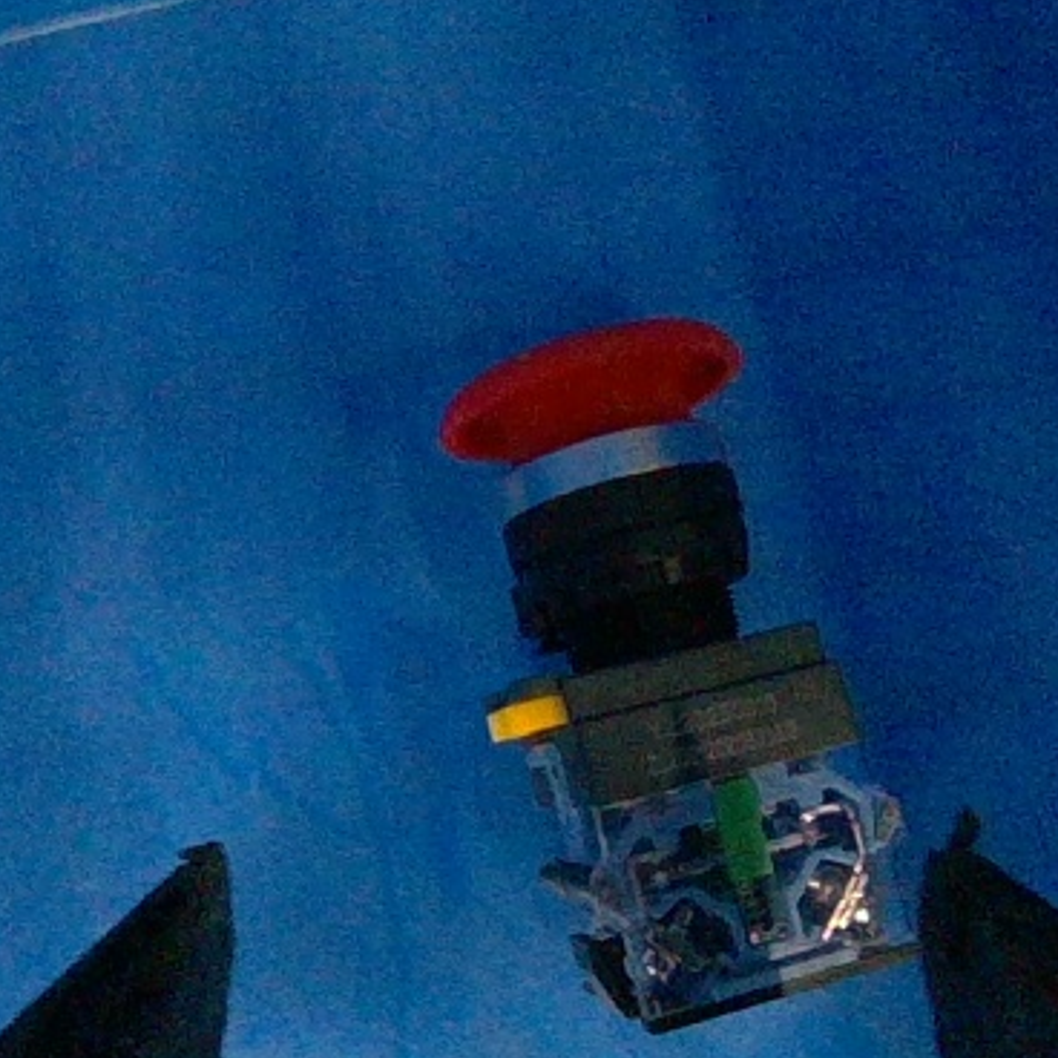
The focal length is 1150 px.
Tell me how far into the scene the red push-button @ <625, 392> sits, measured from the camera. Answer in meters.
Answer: 0.146 meters
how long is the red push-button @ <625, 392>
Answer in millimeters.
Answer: 41 millimeters
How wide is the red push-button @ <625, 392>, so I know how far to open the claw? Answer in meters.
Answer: 0.013 meters
